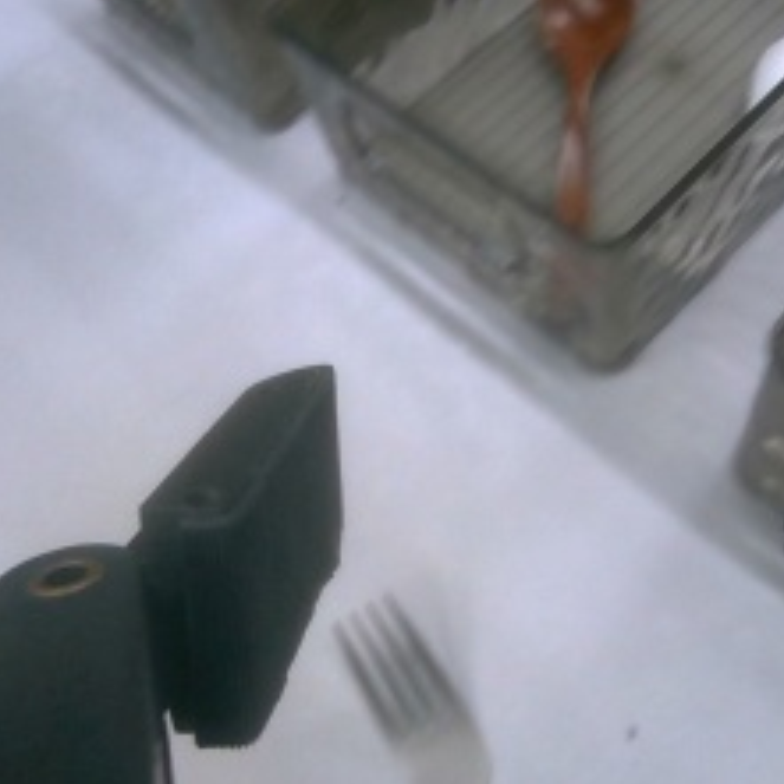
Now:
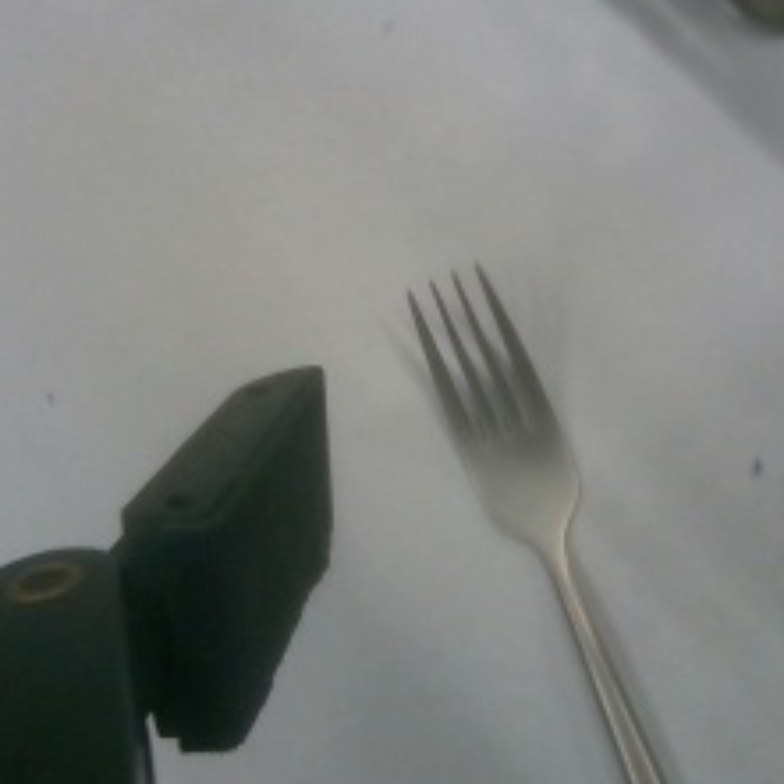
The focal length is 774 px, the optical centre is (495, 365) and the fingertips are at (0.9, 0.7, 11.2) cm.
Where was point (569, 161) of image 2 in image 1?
[460, 491]
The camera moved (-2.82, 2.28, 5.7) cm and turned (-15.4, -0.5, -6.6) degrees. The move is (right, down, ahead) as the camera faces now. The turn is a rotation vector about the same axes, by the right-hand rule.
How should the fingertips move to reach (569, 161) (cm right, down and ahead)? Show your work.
Match in image 1: (460, 491)
Lens distortion: small
Without the rotation = (460, 491) rotated by (15.4, 0.5, 6.6) degrees = (465, 278)
Disparity in y = 278 − 161 = 117 px
Pixels from centre = 278 − 365 = -87 px
Depth = (focal length × move down − pixels from centre × move ahead) ÷ disparity = (774 × 2.28 − (-87) × 5.7) ÷ 117 = (1764.72 − (-495.9)) ÷ 117 = 2260.62 ÷ 117 = 19.3 cm
Right of the camera = (x − centre x) × depth ÷ focal length = (569 − 495) × 19.3 ÷ 774 = 1.8 cm
Down from the camera = (y − centre y) × depth ÷ focal length = (161 − 365) × 19.3 ÷ 774 = -5.1 cm
Offset = (right, down, depth) − fingertips = (1.8, -5.1, 19.3) − (0.9, 0.7, 11.2) = (0.9, -5.8, 8.1) cm
Is that point where the fingertips would close? no
